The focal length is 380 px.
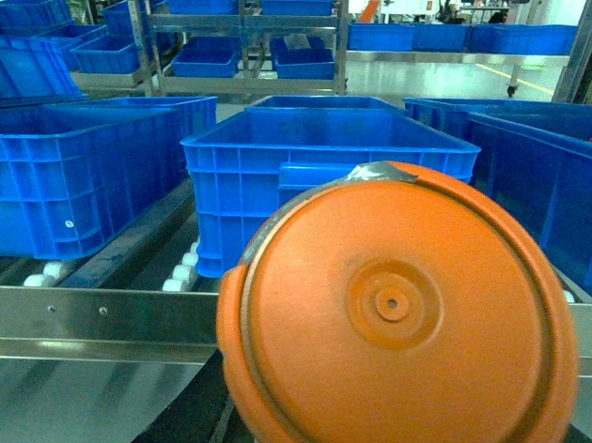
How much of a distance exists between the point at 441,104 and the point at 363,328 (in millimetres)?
915

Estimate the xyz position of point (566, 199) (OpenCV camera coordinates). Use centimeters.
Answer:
(37.1, -3.0, 51.0)

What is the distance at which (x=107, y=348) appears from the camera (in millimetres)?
424

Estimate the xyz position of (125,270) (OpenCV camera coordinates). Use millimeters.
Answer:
(-211, 61, 468)

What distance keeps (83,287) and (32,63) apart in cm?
97.9

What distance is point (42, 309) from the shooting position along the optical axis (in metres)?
0.408

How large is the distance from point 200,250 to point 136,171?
266 millimetres

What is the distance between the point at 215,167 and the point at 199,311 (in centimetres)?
15.4

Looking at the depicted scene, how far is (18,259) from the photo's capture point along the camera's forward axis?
21.90 inches

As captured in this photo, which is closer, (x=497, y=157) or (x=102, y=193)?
(x=102, y=193)

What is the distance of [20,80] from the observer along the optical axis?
100.8 cm

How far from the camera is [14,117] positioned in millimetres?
763

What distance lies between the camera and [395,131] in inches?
30.50

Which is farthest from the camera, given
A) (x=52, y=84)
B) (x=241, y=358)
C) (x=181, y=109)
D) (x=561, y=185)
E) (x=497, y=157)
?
(x=52, y=84)

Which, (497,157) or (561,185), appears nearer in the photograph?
(561,185)

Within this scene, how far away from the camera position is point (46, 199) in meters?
0.459

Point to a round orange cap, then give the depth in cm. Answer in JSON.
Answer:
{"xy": [399, 315], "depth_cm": 7.5}

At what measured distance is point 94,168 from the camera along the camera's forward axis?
1.649 ft
